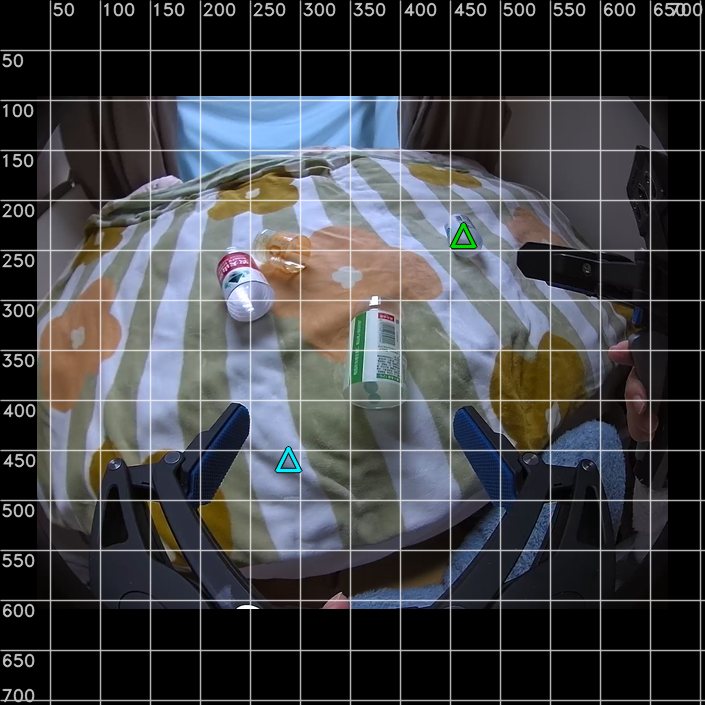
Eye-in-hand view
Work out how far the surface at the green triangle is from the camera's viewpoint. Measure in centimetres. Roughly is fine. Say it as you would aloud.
Thirty-six centimetres.
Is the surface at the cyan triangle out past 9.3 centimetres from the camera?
Yes.
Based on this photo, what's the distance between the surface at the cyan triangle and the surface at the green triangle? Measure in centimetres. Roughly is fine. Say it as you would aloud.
Forty-one centimetres.
